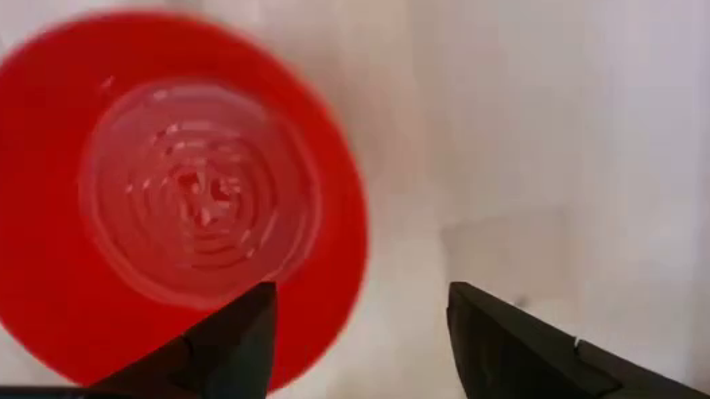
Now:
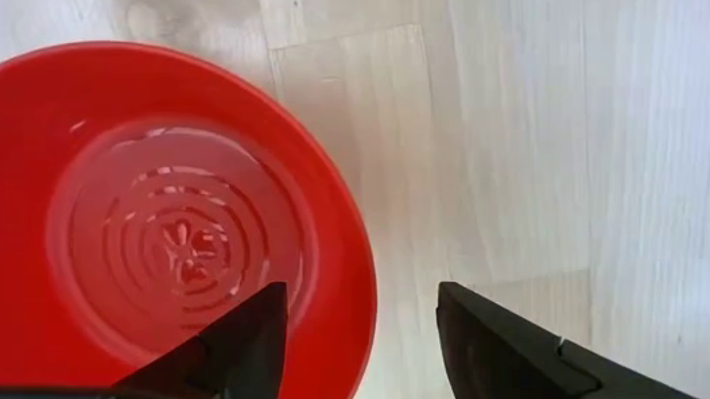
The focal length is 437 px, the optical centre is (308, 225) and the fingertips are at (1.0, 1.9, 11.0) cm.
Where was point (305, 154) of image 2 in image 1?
[313, 116]
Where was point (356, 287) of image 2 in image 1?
[353, 235]
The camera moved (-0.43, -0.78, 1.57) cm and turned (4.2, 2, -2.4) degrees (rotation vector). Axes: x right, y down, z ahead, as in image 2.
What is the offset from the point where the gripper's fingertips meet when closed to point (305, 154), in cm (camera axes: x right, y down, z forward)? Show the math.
Match in image 1: (313, 116)
Lens distortion: small
With the camera's turn undone = (313, 116) rotated by (-4.2, -2, 2.4) degrees = (302, 149)
Disparity in y = 149 − 154 = -5 px, too small to triangulate
Depth ≈ 13.0 cm
Right of the camera = (x − centre x) × depth ÷ focal length = (305 − 308) × 13.0 ÷ 437 = -0.1 cm
Down from the camera = (y − centre y) × depth ÷ focal length = (154 − 225) × 13.0 ÷ 437 = -2.1 cm
From the fingertips = (right, down, depth) − fingertips = (-0.1, -2.1, 13.0) − (1.0, 1.9, 11.0) = (-1.1, -4.0, 2.0) cm
Would the fingertips close on that exact spot? no
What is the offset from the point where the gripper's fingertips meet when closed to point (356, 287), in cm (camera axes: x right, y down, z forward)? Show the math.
Match in image 1: (353, 235)
Lens distortion: small
With the camera's turn undone = (353, 235) rotated by (-4.2, -2, 2.4) degrees = (337, 269)
Disparity in x = 337 − 356 = -19 px
Pixels from centre = 337 − 308 = 29 px
Depth = (focal length × move right − pixels from centre × move ahead) ÷ disparity = (437 × (-0.43) − 29 × 1.57) ÷ (-19) = (-187.91 − 45.53) ÷ (-19) = -233.44 ÷ (-19) = 12.3 cm
Right of the camera = (x − centre x) × depth ÷ focal length = (356 − 308) × 12.3 ÷ 437 = 1.4 cm
Down from the camera = (y − centre y) × depth ÷ focal length = (287 − 225) × 12.3 ÷ 437 = 1.7 cm
From the fingertips = (right, down, depth) − fingertips = (1.4, 1.7, 12.3) − (1.0, 1.9, 11.0) = (0.4, -0.2, 1.3) cm
Would the fingertips close on that exact spot? maybe
